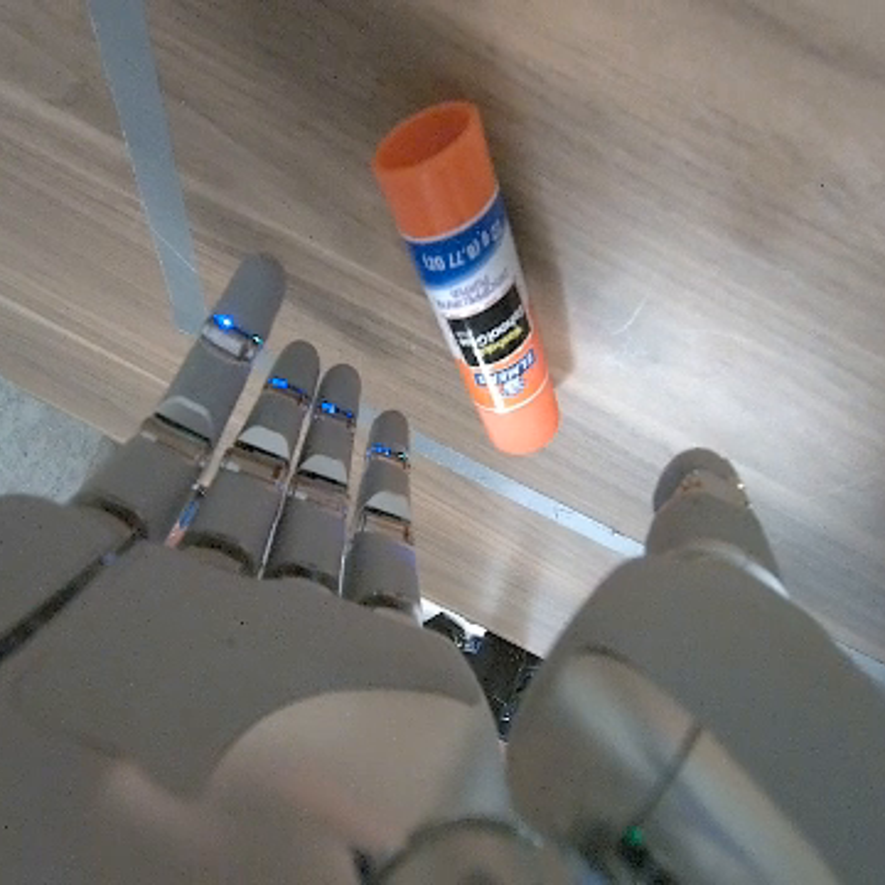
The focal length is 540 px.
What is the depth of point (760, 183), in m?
0.118
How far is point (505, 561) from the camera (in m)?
0.348
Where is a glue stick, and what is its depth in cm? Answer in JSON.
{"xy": [468, 274], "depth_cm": 13.7}
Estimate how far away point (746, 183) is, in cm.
11.9
